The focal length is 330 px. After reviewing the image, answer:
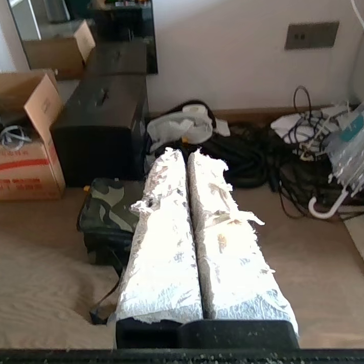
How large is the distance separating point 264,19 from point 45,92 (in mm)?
806

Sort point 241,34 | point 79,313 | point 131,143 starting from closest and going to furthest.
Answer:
point 79,313 → point 131,143 → point 241,34

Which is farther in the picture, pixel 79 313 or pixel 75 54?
pixel 75 54

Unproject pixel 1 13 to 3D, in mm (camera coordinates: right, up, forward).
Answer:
(-653, 609, 1131)

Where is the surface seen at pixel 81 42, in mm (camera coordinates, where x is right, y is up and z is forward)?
(-384, 527, 1214)

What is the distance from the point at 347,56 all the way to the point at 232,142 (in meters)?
0.548

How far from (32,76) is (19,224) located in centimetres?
50.8

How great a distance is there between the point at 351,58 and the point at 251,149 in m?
0.535

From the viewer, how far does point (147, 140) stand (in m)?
1.231

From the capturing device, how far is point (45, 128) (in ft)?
3.235

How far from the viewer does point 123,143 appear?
1.017 m

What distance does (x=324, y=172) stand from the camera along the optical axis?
115.3cm

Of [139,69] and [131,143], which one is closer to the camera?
[131,143]

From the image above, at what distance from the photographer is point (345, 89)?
1.392m

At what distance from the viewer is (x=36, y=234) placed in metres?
1.002

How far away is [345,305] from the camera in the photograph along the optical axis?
0.824m

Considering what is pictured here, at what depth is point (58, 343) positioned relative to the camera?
2.458ft

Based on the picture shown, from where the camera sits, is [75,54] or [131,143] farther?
[75,54]

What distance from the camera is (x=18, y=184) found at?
41.69 inches

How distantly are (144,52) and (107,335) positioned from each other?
98.2 centimetres

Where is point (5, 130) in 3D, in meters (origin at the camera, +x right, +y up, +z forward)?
(-0.539, 0.158, 0.960)

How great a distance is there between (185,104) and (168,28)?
307mm

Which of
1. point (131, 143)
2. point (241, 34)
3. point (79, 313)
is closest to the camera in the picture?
point (79, 313)
